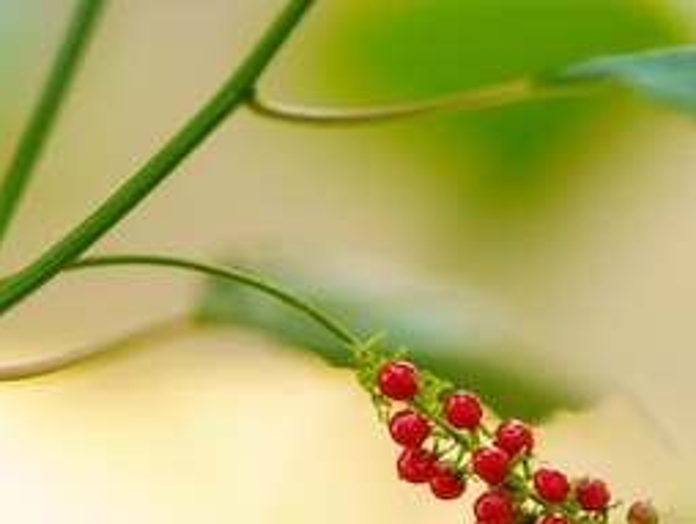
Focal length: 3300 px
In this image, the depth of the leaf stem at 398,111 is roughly 36.7 centimeters.
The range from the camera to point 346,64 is 42.9 centimeters.
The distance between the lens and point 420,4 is 43.2 centimeters.
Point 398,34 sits 42.9 centimeters from the camera.
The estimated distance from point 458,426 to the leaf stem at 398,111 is 10.5 centimeters.
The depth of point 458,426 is 27.0 centimeters.
